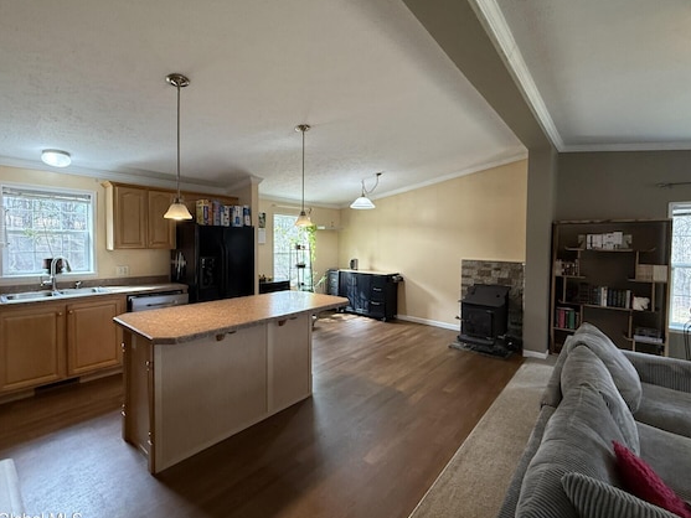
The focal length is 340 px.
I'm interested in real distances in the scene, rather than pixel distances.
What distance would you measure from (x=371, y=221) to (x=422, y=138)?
119 inches

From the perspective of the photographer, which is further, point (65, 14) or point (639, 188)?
point (639, 188)

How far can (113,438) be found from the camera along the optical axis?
2.49m

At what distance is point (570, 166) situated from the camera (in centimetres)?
446

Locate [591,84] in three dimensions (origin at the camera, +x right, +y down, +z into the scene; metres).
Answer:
(1.88, -1.34, 2.64)

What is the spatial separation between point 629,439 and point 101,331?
415 cm

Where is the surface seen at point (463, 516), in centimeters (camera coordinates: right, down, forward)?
(62, 137, 189)

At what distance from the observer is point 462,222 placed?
5.53 m

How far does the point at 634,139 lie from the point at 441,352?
3307mm

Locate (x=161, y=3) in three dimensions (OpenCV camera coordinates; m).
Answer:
(-0.88, -1.23, 1.58)

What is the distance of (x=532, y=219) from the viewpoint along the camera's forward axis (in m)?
4.34

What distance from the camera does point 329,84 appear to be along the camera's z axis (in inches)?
98.7

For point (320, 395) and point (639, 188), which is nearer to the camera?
point (320, 395)

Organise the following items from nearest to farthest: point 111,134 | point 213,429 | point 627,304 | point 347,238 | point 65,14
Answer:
point 65,14, point 213,429, point 111,134, point 627,304, point 347,238

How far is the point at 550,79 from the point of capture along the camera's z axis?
261 centimetres

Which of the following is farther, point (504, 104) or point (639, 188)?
point (639, 188)

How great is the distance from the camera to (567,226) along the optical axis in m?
4.49

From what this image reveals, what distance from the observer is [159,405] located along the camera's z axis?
2147 millimetres

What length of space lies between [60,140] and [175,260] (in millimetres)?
1811

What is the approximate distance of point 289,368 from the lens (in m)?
3.02

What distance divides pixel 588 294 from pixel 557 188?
1383 mm

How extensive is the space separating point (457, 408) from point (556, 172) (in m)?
3.29

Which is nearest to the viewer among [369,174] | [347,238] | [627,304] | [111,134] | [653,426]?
[653,426]
